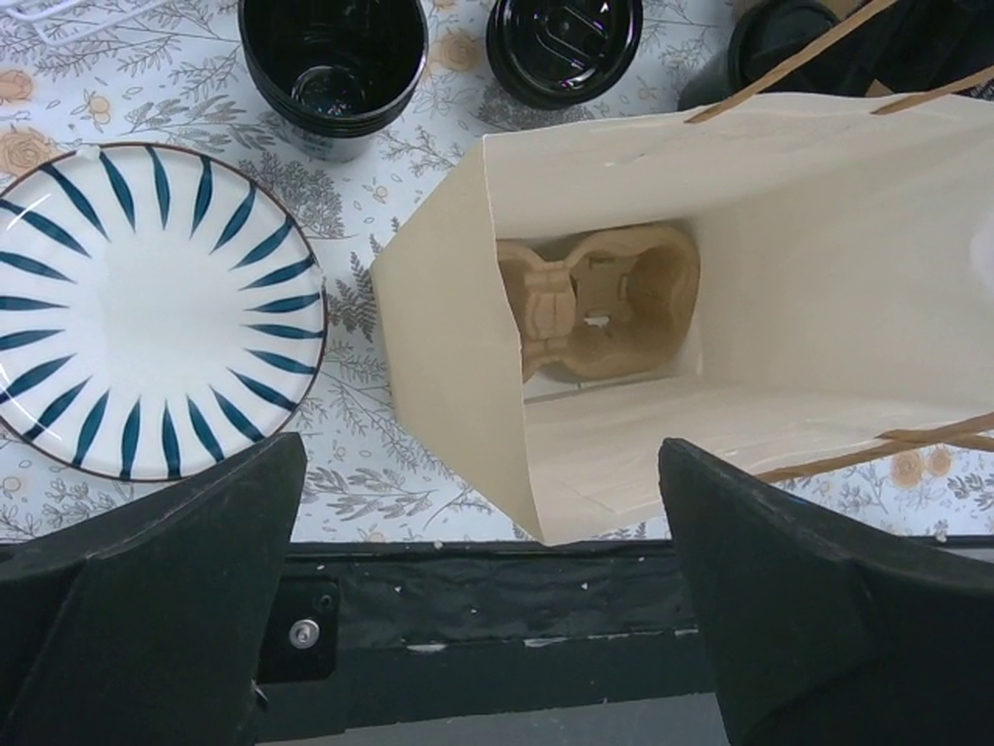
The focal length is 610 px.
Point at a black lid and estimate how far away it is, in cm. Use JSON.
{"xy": [556, 53], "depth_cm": 37.9}
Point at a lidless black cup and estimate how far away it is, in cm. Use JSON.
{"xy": [336, 66], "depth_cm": 37.6}
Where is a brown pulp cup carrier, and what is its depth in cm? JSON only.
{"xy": [606, 311], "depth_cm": 45.4}
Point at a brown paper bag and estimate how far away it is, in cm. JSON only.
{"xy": [836, 216], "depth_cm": 31.0}
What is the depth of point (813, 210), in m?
0.319
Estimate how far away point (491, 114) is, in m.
0.435
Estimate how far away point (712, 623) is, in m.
0.115
